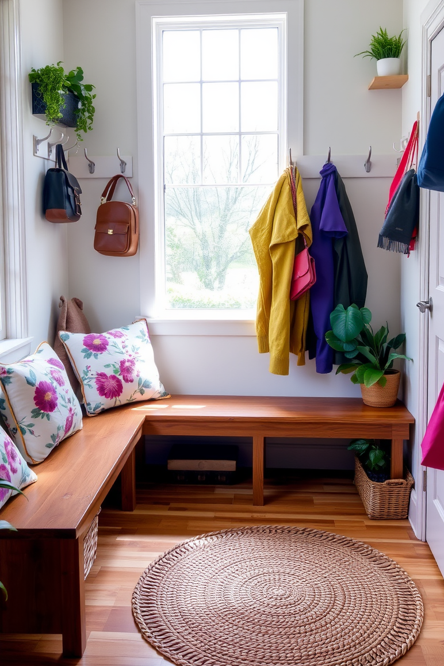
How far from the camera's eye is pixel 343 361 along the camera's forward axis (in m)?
3.38

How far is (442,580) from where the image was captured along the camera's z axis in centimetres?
255

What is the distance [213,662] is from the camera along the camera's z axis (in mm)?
2036

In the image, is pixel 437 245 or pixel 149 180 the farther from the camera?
pixel 149 180

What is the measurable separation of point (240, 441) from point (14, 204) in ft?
5.85

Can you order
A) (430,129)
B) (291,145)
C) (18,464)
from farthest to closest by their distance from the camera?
(291,145) > (18,464) > (430,129)

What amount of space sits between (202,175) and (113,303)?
2.85ft

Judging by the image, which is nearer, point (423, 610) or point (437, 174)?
point (437, 174)

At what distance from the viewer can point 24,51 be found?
2.91 meters

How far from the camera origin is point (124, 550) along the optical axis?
109 inches

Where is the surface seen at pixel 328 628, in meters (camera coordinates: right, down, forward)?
(0.35, 0.98, 2.22)

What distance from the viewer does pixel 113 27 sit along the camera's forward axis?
3.45 m

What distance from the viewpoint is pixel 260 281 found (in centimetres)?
338

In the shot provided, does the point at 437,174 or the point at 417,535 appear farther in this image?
the point at 417,535

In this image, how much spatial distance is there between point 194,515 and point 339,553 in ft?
2.37

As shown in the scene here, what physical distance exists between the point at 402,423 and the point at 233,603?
3.98 feet

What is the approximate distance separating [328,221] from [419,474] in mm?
1267

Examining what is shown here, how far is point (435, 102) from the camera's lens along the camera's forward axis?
8.65ft

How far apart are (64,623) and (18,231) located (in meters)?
1.63

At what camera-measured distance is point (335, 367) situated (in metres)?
3.62

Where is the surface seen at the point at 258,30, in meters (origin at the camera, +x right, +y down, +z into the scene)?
(0.20, -1.63, 3.48)

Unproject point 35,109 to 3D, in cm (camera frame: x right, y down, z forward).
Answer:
(-87, -104, 298)

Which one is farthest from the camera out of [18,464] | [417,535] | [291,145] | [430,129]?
[291,145]
